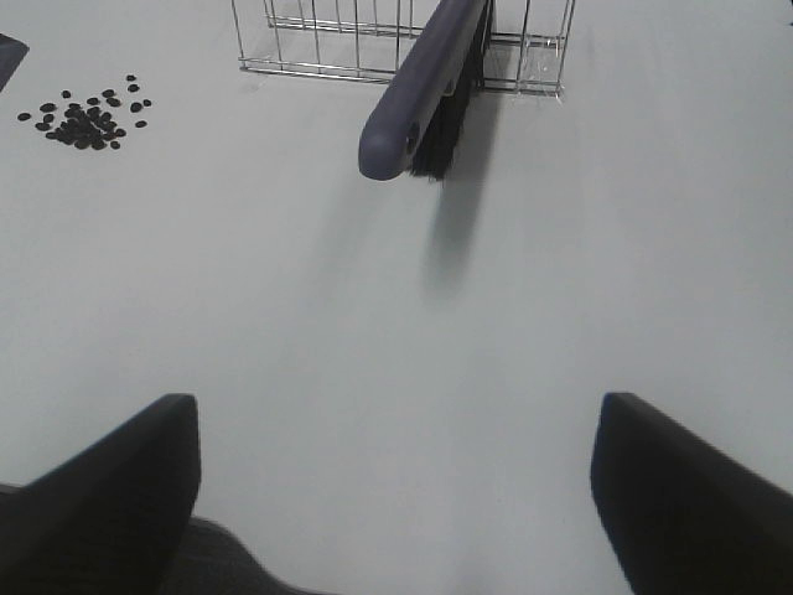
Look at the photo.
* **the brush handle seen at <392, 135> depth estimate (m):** 0.327
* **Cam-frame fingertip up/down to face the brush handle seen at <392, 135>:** up
